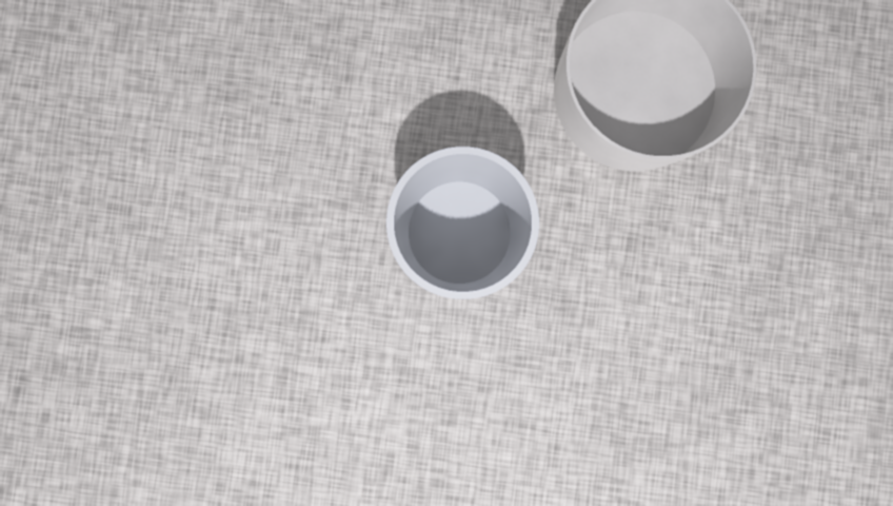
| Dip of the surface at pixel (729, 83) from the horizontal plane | 87° |
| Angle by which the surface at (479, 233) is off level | 0° |
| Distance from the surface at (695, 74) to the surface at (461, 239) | 19cm |
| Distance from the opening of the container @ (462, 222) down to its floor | 7cm |
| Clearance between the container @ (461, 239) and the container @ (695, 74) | 6cm |
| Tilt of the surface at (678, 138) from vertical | 90° |
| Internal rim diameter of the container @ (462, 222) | 7cm |
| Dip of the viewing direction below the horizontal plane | 88° |
